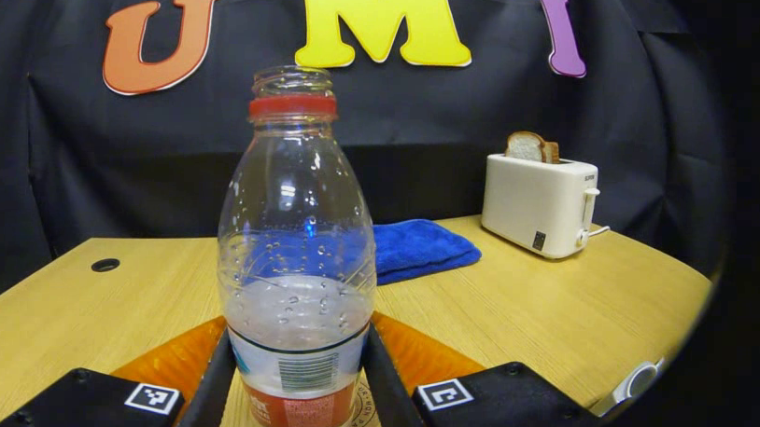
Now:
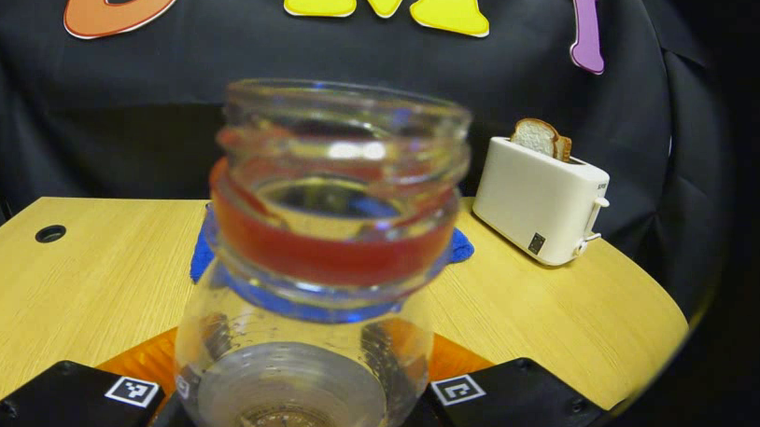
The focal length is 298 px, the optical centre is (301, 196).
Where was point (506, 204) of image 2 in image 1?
[508, 212]
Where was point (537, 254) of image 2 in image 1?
[541, 250]
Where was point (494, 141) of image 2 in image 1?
[490, 158]
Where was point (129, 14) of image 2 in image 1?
[163, 72]
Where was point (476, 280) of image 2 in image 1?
[487, 279]
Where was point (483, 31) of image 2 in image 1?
[466, 60]
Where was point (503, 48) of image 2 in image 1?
[487, 72]
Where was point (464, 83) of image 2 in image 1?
[456, 111]
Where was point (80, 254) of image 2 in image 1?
[128, 284]
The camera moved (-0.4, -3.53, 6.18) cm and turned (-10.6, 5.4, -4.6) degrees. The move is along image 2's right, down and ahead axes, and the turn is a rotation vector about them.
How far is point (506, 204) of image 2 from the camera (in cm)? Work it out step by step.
In image 1: (508, 212)
Lens distortion: too large to triangulate
Estimated depth ~ 37.4 cm
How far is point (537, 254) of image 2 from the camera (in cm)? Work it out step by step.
In image 1: (541, 250)
Lens distortion: too large to triangulate
Estimated depth ~ 30.8 cm
